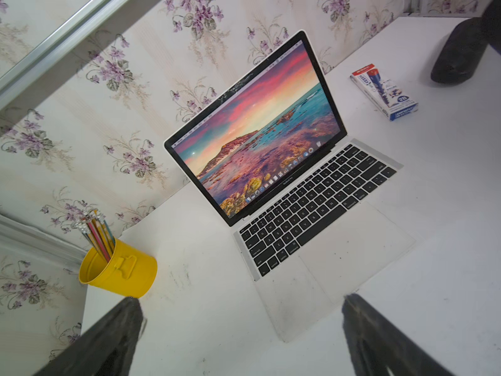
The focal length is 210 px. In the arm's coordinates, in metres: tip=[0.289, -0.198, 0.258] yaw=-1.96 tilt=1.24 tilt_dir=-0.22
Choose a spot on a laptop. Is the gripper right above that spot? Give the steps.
Laptop: pixel (265, 152)
Spot straight below the gripper: (330, 356)
Gap right in the picture ≈ -0.028 m
Gap up in the picture ≈ 0.286 m
Picture right, in the arm's axes = (cos(yaw), sin(yaw)) = (cos(-1.96), sin(-1.96)) = (-0.379, -0.925)
Picture up, in the arm's axes = (-sin(yaw), cos(yaw)) = (0.925, -0.379)
Move = gap right * picture right + gap up * picture up = -0.028 * (-0.379, -0.925) + 0.286 * (0.925, -0.379) = (0.275, -0.082) m
Target = tip + move = (0.289, -0.198) + (0.275, -0.082) = (0.564, -0.280) m
Length of the move = sqrt(0.275^2 + (-0.082)^2) = 0.287 m
Lined up (within 0.02 m)? 0.287 >= 0.02, so no
